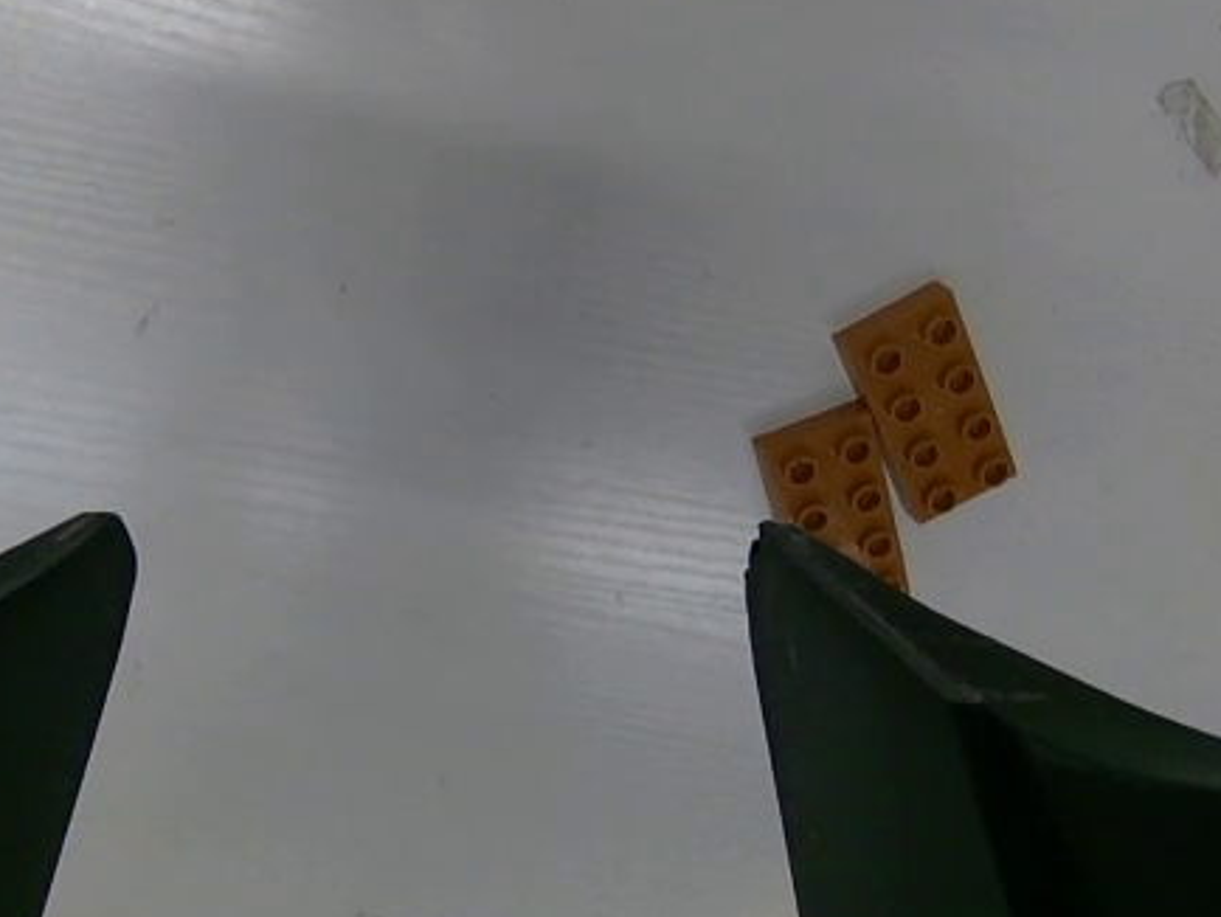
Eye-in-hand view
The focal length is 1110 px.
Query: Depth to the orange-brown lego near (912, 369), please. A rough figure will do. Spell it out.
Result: Twenty-nine centimetres.
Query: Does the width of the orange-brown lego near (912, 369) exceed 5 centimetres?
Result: No.
